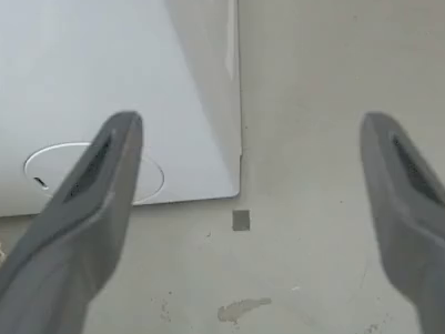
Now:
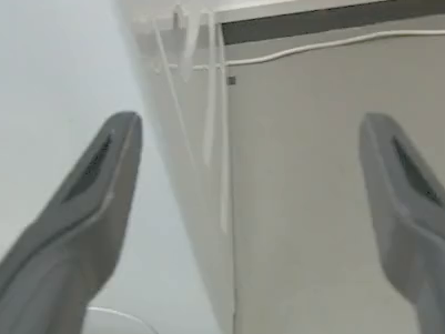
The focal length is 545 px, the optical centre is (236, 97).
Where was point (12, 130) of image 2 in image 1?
out of view
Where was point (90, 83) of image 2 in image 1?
out of view
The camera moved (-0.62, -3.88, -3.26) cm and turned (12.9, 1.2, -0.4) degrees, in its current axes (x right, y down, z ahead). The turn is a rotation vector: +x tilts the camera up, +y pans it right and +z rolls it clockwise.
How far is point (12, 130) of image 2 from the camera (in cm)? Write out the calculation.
Same point in image 1: out of view, so can't triangulate
Depth by eye: about 30.1 cm
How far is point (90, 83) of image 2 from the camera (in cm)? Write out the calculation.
Same point in image 1: out of view, so can't triangulate
Depth by eye: about 28.1 cm
